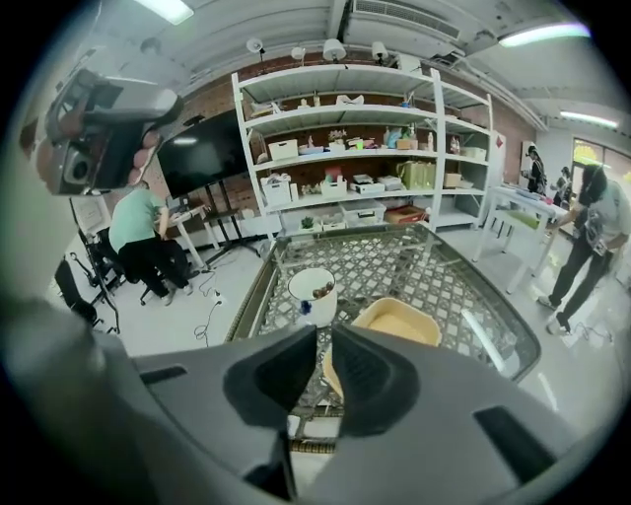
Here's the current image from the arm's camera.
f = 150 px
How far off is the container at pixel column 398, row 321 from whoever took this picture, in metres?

Roughly 0.238 metres

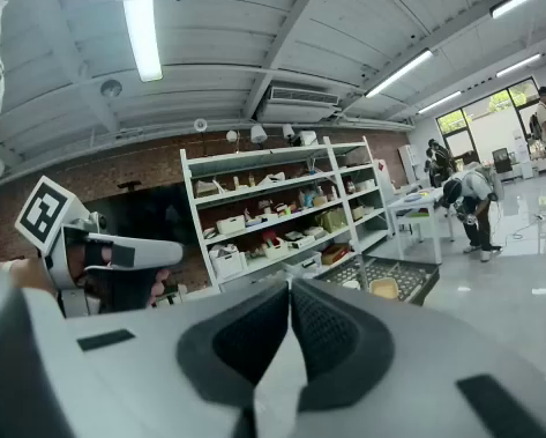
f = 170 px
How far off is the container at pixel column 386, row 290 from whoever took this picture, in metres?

Roughly 0.706 metres

